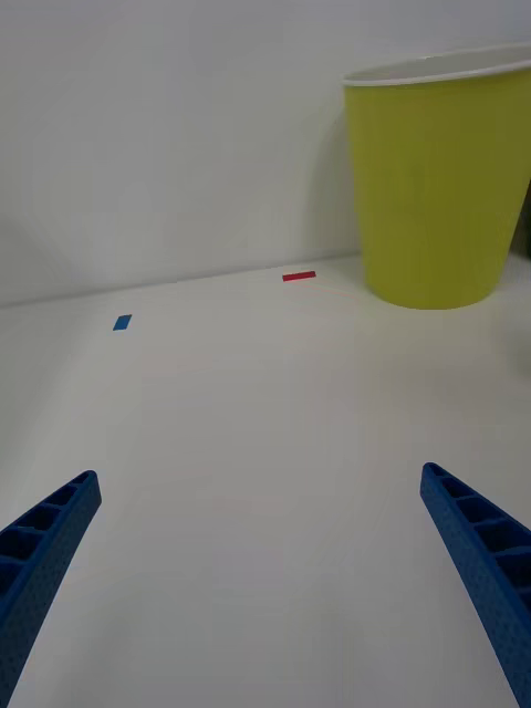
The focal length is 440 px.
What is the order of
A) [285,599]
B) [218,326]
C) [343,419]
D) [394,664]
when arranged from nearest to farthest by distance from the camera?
[394,664] < [285,599] < [343,419] < [218,326]

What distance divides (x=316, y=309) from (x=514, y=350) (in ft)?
0.705

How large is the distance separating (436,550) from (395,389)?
15.8cm

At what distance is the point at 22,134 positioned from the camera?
530mm

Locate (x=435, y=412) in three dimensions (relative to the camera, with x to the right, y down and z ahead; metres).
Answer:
(0.142, 0.046, 0.358)

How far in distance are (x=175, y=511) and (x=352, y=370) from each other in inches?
8.28

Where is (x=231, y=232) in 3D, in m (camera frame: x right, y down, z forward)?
(-0.045, -0.173, 0.611)

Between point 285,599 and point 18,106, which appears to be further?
point 18,106

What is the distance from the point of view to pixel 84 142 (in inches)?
21.13

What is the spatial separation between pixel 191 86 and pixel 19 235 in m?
0.315

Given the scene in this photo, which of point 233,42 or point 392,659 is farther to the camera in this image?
point 233,42

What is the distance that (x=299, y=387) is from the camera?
41.1 cm

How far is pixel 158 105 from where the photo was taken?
0.515m

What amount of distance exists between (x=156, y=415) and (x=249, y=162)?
34.8cm

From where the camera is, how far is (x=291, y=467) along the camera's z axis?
32.9 cm

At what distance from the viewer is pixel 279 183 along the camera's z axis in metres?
0.571

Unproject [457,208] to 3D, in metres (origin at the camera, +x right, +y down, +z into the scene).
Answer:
(0.183, -0.140, 0.410)

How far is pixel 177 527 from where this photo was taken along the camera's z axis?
11.70 inches

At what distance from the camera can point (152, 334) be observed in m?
0.536

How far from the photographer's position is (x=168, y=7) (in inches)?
18.14

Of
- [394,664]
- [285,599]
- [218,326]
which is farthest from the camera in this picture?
[218,326]

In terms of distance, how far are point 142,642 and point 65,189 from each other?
0.542m

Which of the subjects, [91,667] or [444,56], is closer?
[91,667]
